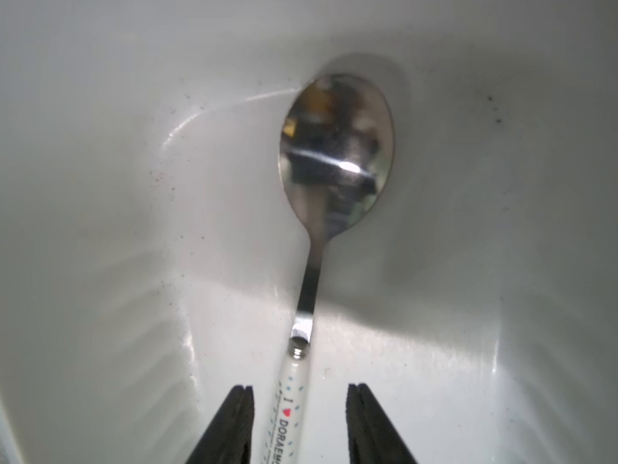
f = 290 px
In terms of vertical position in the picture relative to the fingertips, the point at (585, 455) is further down.
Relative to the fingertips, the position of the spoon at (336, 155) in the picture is higher.
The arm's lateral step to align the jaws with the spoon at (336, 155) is 0.012 meters to the right.
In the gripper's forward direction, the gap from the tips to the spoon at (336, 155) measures 0.027 meters.
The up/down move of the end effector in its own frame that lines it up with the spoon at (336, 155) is 0.068 meters up.
